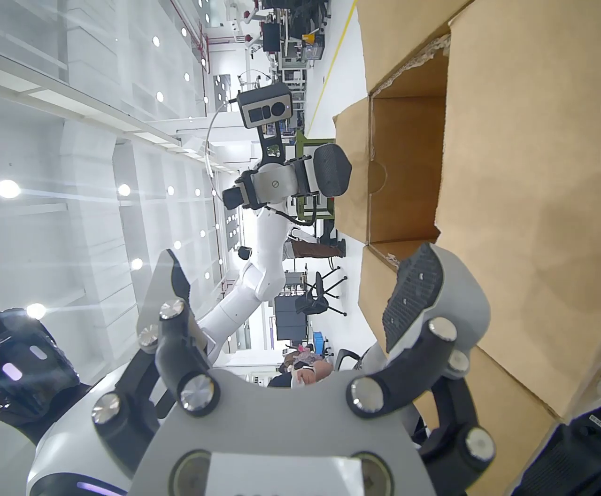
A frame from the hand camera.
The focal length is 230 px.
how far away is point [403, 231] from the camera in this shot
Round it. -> 42cm
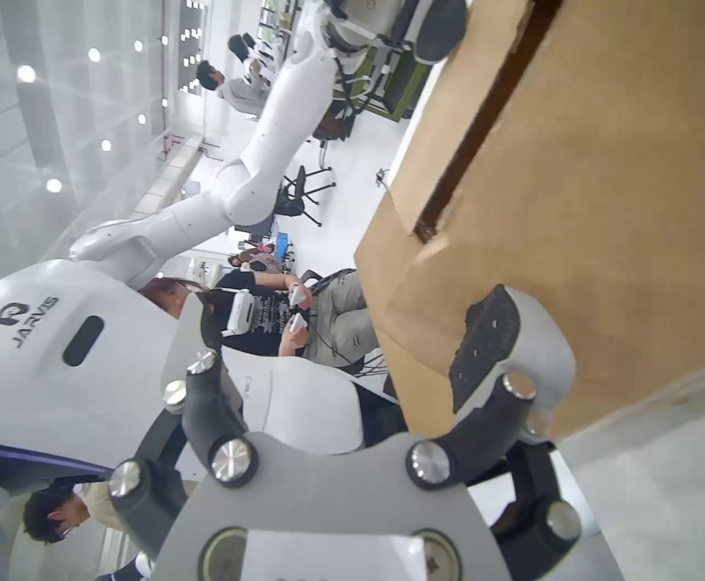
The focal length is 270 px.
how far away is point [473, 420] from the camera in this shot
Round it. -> 7cm
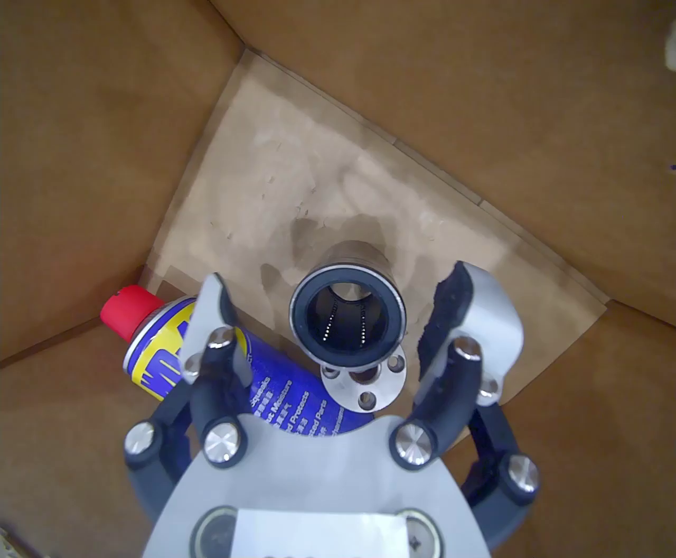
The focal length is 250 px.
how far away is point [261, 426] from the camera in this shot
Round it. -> 6cm
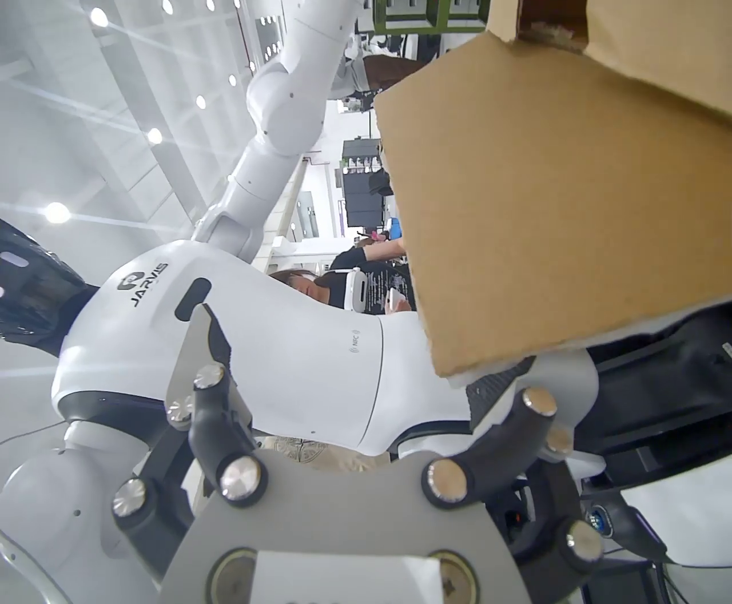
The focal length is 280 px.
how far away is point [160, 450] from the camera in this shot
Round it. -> 7cm
